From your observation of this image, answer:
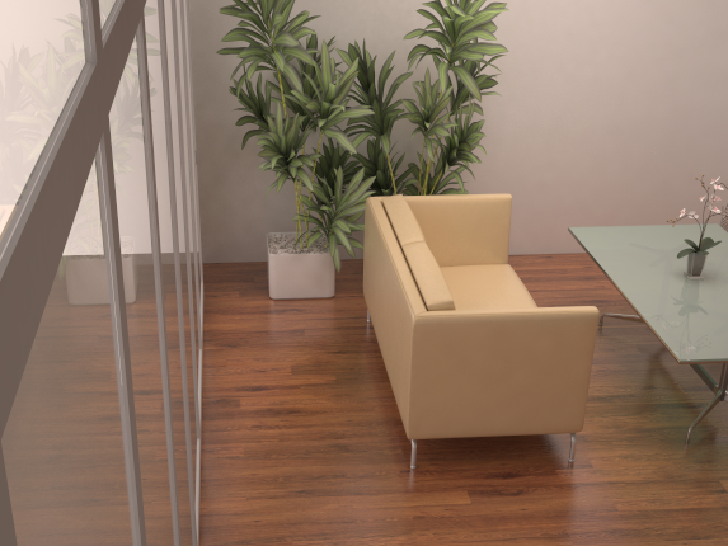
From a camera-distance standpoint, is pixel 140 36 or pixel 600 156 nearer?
pixel 140 36

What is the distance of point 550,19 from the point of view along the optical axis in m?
7.56

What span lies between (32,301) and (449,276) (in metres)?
5.64

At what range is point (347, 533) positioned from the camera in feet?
15.8

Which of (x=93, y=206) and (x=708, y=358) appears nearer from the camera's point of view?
(x=93, y=206)

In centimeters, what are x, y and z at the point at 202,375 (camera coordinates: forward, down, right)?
(625, 57, -91)

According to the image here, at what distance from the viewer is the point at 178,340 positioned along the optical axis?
3.80 m

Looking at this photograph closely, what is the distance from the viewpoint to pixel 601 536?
15.9 feet

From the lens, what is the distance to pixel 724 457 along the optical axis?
18.1 feet

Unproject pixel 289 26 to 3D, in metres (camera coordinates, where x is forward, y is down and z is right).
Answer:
(6.80, -1.43, -0.44)

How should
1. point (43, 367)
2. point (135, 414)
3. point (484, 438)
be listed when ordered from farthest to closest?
1. point (484, 438)
2. point (135, 414)
3. point (43, 367)

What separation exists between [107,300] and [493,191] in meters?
6.41

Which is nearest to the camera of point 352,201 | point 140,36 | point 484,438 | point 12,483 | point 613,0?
point 12,483

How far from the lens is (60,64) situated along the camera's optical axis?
1.32 metres

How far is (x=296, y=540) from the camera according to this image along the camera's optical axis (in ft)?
15.7

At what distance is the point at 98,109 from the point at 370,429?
13.9ft

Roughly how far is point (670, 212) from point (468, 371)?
3514 millimetres

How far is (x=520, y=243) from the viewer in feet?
26.6

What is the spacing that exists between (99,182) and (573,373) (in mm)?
3898

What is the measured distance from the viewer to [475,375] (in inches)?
205

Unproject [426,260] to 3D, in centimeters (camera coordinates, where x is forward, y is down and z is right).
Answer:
(563, -6, 31)

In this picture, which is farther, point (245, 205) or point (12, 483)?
point (245, 205)

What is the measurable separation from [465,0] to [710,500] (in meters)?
3.19
